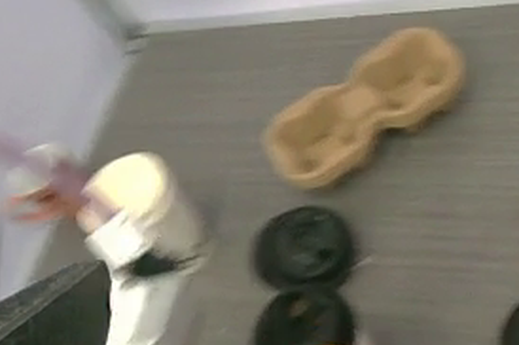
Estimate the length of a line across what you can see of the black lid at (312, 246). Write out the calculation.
Real size ~ 9.5 cm
Opposite edges: (255, 250), (353, 244)
Size in the image = sqrt((353 - 255)**2 + (250 - 244)**2) = 98 px
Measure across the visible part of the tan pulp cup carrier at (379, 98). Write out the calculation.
Real size ~ 21.4 cm
Opposite edges: (278, 169), (454, 47)
Size in the image = sqrt((454 - 278)**2 + (169 - 47)**2) = 214 px
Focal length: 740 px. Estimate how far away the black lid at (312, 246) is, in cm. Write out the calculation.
Depth = focal length * real size / size in the image = 740 * 9.5 / 98 = 71.7 cm
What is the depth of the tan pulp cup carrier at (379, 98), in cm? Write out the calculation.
Depth = focal length * real size / size in the image = 740 * 21.4 / 214 = 74.0 cm
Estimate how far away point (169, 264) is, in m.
0.301
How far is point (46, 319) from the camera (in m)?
0.119
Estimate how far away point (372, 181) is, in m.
0.768
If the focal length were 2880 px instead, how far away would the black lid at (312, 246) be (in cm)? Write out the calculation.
Depth = focal length * real size / size in the image = 2880 * 9.5 / 98 = 279.2 cm
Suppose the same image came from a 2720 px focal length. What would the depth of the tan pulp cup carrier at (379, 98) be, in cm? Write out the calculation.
Depth = focal length * real size / size in the image = 2720 * 21.4 / 214 = 272.0 cm
